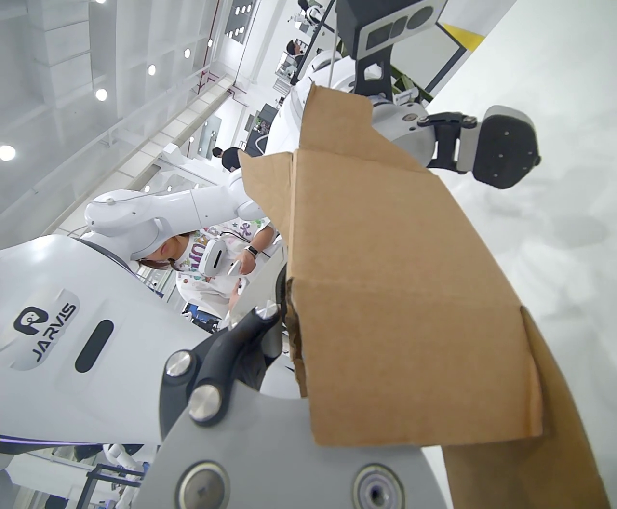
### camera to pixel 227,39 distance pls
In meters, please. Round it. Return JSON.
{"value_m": 5.89}

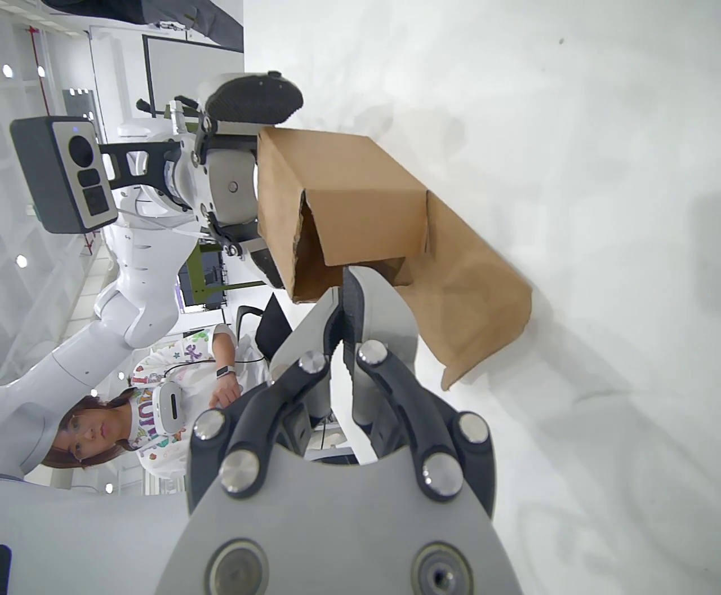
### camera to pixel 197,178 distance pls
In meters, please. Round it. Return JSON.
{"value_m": 0.21}

